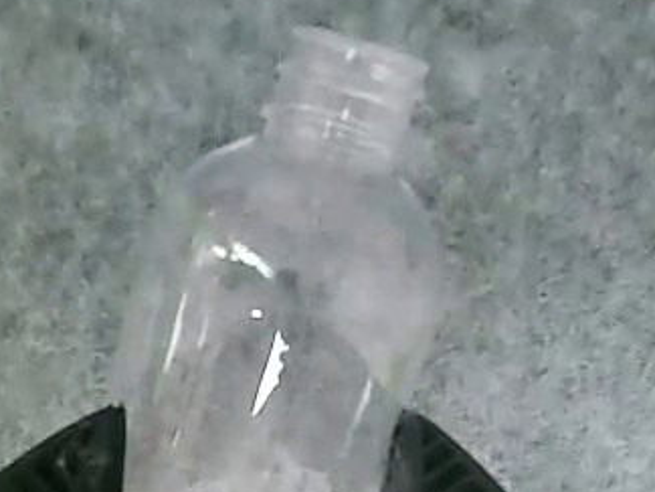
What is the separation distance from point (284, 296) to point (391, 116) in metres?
0.032

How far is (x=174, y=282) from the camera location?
0.137 m

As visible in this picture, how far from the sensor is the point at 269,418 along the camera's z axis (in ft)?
0.465

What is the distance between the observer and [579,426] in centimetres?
17.3

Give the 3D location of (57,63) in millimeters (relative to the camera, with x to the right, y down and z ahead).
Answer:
(-39, -27, 131)

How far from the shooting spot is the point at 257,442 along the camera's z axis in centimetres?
14.3

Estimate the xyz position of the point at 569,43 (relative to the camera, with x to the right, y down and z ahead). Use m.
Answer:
(0.037, -0.031, 0.149)

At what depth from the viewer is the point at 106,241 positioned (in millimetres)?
141

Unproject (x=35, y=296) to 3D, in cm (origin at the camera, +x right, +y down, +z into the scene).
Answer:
(-4.6, 0.8, 14.1)

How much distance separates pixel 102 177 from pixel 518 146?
6.7 cm

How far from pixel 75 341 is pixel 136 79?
1.71 inches

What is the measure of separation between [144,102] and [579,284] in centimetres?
8.1

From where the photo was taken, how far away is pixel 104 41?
13.2 cm

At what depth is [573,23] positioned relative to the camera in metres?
0.148

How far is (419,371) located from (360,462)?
2.1 cm

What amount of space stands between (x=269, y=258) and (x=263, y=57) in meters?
0.030

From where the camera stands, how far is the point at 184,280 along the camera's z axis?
0.449ft

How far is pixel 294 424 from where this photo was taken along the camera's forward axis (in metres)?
0.143
